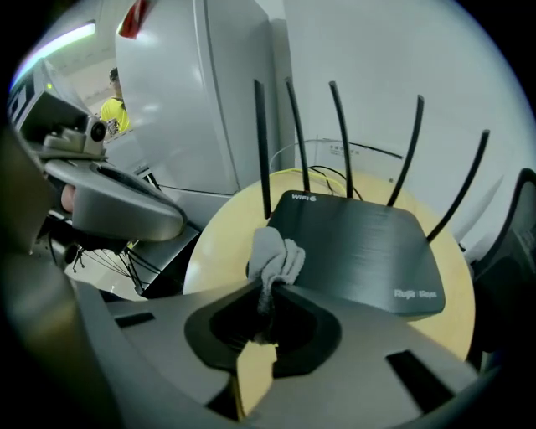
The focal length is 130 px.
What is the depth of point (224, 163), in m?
0.32
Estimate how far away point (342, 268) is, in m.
0.12
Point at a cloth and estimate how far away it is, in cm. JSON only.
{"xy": [275, 255], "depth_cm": 12.2}
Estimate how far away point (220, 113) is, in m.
0.25
